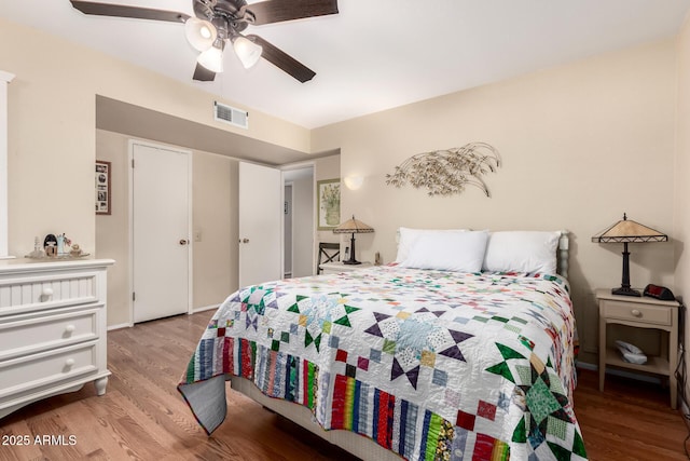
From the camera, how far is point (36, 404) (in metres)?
2.03

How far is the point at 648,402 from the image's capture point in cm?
208

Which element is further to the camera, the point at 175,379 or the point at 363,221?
the point at 363,221

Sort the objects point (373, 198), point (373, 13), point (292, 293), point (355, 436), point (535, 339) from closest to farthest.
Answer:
point (535, 339) < point (355, 436) < point (292, 293) < point (373, 13) < point (373, 198)

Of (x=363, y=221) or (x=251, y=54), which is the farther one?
(x=363, y=221)

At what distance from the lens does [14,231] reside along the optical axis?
214cm

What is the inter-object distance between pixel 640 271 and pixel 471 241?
1167mm

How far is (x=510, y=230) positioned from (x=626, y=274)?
85cm

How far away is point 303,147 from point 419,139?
158 cm

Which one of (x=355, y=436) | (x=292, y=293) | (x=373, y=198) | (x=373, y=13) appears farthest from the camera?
(x=373, y=198)

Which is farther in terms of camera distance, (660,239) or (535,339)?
(660,239)

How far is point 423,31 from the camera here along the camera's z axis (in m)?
2.27

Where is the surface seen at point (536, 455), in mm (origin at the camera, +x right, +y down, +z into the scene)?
(510, 598, 884)

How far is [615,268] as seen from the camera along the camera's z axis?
2486 millimetres

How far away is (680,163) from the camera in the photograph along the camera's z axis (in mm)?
2152

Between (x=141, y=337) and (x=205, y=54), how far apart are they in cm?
276

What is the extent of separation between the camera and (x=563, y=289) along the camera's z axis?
2037 mm

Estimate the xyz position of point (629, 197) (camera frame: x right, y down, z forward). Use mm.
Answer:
(2085, -245, 2436)

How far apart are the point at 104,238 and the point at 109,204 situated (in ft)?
1.15

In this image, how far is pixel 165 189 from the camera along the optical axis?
3883mm

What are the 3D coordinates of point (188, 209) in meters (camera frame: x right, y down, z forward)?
(-1.93, -0.25, 4.09)

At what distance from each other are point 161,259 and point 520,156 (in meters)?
3.91

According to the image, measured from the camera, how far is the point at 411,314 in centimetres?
129
